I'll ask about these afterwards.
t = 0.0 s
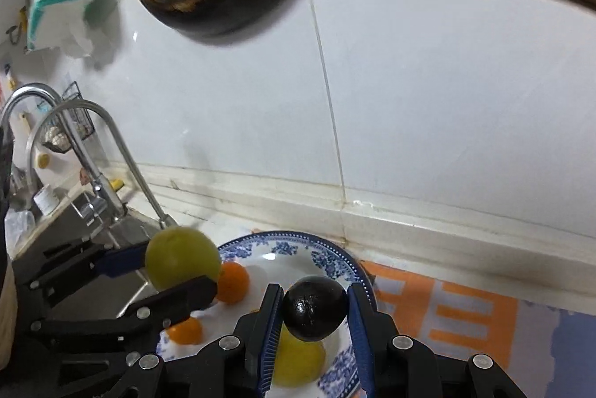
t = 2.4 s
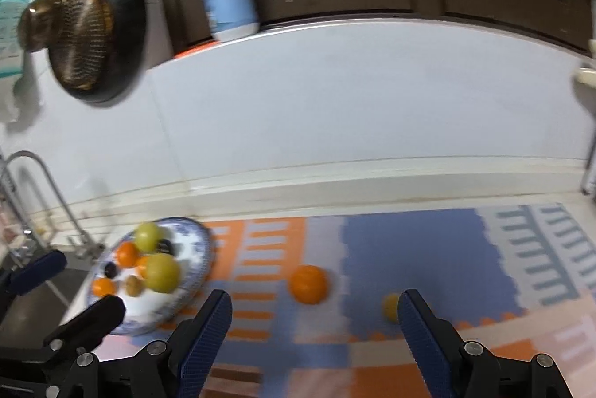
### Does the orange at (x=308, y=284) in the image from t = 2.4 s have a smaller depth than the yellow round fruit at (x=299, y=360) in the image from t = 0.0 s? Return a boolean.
false

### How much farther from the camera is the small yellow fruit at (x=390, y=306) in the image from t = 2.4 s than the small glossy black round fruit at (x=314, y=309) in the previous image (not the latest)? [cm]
13.0

